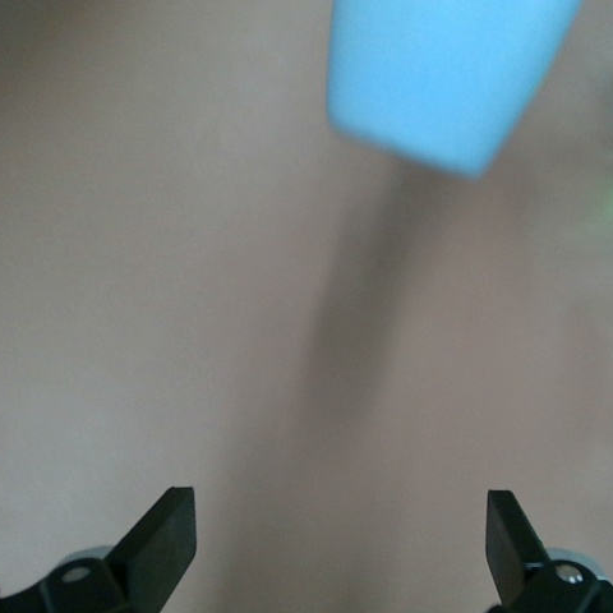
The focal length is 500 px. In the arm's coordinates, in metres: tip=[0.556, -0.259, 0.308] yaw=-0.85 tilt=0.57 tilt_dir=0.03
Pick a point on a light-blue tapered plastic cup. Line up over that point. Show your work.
Light-blue tapered plastic cup: pixel (434, 79)
Where the gripper would land: (233, 493)
Error right in the image ≈ 0.046 m
Error up in the image ≈ 0.190 m
Image right, in the arm's axes = (cos(yaw), sin(yaw)) = (cos(-0.85), sin(-0.85)) = (0.660, -0.751)
Image up, in the arm's axes = (-sin(yaw), cos(yaw)) = (0.751, 0.660)
Move = error right × image right + error up × image up = 0.046 × (0.660, -0.751) + 0.190 × (0.751, 0.660) = (0.173, 0.091) m
New position = tip + move = (0.556, -0.259) + (0.173, 0.091) = (0.729, -0.168) m
Length of the move = √(0.173² + 0.091²) = 0.195 m
Lined up before moving (within 0.02 m)? 0.195 ≥ 0.02, so no
